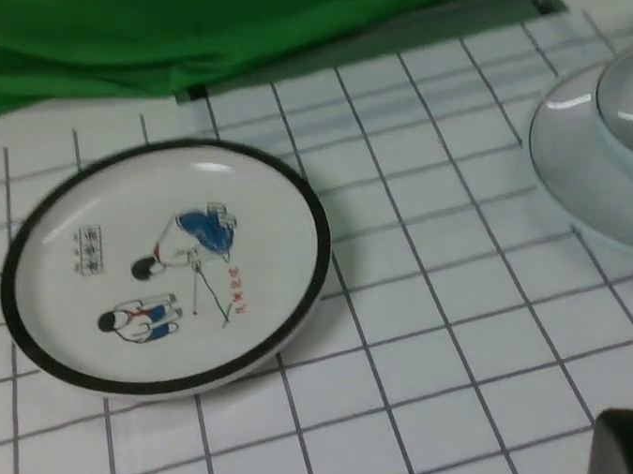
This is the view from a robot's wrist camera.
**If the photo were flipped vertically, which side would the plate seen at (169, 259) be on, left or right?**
Left

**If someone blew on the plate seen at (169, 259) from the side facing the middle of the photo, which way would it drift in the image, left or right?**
Left

